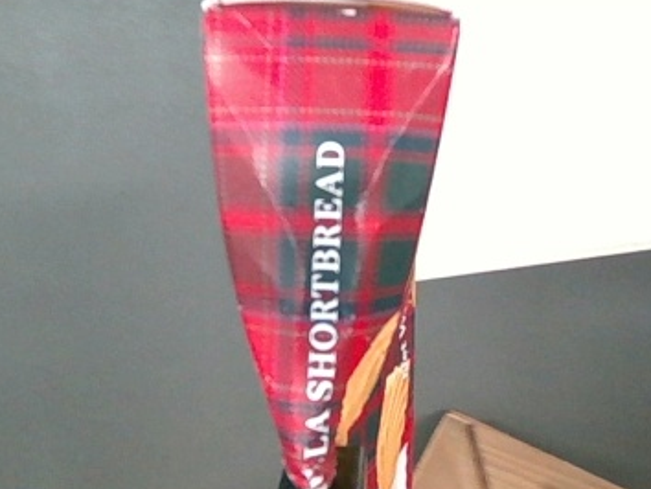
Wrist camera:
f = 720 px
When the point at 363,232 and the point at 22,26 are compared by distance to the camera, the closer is the point at 363,232.
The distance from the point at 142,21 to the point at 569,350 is 15.5 inches.
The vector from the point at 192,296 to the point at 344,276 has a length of 17.6 inches.
